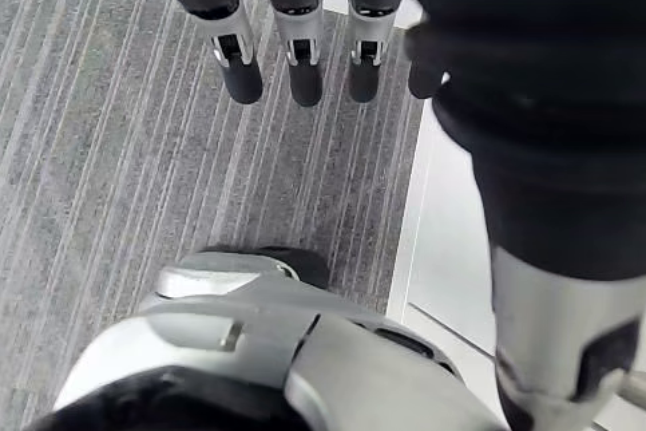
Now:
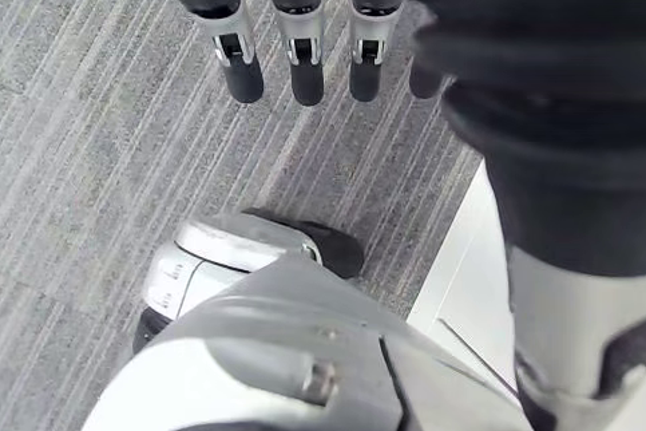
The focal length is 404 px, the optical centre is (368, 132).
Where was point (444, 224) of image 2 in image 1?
[397, 213]
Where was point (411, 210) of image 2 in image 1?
[363, 209]
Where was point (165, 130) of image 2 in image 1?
[102, 194]
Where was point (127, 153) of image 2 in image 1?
[69, 225]
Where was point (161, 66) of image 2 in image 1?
[85, 133]
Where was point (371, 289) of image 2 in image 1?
[344, 294]
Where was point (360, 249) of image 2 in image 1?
[323, 259]
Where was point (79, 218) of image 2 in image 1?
[34, 303]
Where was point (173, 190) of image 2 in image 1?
[123, 251]
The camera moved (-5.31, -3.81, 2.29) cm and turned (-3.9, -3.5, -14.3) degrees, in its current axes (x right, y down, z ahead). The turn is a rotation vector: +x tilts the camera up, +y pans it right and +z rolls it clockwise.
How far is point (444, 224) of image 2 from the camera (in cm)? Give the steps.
In image 1: (397, 213)
Lens distortion: small
Corrected for the turn = (397, 213) rotated by (3.9, 3.5, 14.3) degrees = (404, 193)
Disparity in x = 404 - 444 = -40 px
Pixels from centre = 404 - 368 = 36 px
Depth = (focal length * move right - pixels from centre * move ahead) / disparity = (404 * (-5.31) - 36 * 2.29) / (-40) = (-2145.24 - 82.44) / (-40) = -2227.68 / (-40) = 55.7 cm
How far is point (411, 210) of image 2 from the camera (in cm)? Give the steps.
In image 1: (363, 209)
Lens distortion: small
Corrected for the turn = (363, 209) rotated by (3.9, 3.5, 14.3) degrees = (372, 181)
Disparity in x = 372 - 411 = -39 px
Pixels from centre = 372 - 368 = 4 px
Depth = (focal length * move right - pixels from centre * move ahead) / disparity = (404 * (-5.31) - 4 * 2.29) / (-39) = (-2145.24 - 9.16) / (-39) = -2154.4 / (-39) = 55.2 cm
